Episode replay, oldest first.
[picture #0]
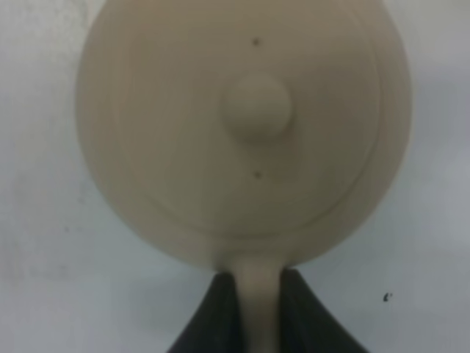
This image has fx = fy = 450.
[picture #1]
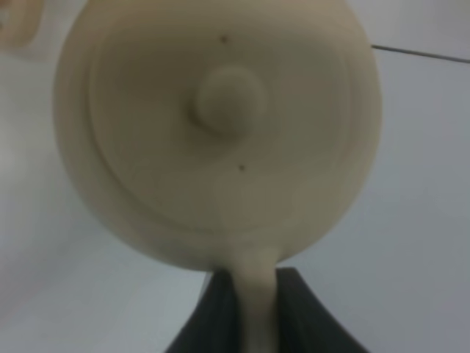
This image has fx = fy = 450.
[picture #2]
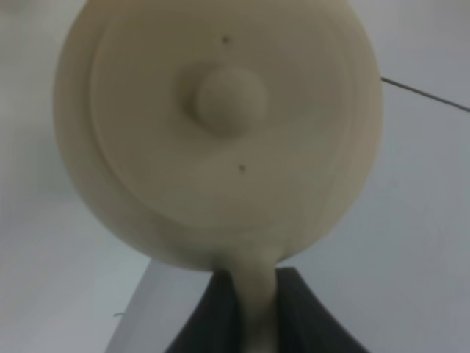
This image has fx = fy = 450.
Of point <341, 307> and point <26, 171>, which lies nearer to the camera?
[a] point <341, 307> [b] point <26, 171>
[b]
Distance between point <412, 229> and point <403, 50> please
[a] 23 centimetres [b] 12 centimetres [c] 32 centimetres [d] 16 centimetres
[b]
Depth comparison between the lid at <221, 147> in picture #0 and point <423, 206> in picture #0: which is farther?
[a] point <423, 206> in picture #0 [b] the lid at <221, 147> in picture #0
[a]
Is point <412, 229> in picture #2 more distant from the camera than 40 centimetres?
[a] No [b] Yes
[a]
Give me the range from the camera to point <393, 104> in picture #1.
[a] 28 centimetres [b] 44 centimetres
[a]
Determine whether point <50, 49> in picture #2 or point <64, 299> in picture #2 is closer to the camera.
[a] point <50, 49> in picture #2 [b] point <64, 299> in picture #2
[a]
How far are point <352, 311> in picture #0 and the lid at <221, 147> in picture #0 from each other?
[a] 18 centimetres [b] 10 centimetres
[b]
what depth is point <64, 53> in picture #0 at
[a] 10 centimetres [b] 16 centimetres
[b]
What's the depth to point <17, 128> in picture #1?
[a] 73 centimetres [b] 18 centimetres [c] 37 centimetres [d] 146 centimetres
[b]
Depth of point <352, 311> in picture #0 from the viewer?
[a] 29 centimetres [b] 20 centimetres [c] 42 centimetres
[b]
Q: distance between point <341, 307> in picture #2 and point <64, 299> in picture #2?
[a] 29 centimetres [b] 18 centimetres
[b]
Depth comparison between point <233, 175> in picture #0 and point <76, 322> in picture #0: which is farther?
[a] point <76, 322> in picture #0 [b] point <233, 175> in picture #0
[a]
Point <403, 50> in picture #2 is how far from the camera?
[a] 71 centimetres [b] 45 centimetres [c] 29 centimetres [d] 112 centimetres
[c]
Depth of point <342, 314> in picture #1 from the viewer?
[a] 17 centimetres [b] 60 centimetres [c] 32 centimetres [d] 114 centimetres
[c]
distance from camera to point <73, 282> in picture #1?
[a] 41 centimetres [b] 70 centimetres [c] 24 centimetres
[c]
